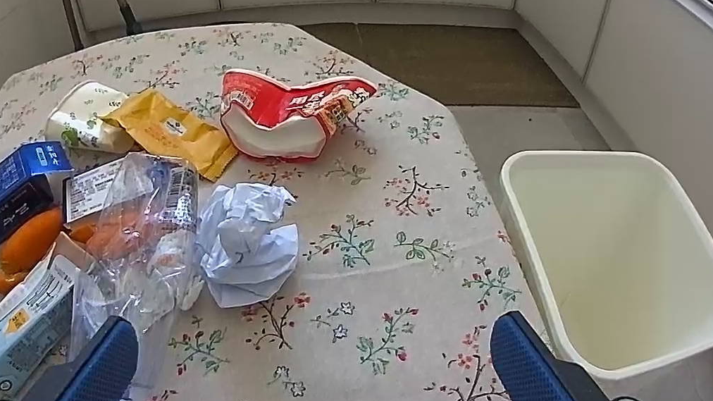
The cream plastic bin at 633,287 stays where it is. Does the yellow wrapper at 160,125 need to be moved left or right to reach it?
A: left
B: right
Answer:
B
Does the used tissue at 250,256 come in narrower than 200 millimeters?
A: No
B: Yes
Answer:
B
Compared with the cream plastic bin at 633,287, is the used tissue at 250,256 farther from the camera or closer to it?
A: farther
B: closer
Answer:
B
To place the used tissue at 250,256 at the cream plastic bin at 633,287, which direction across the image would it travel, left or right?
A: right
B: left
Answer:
A
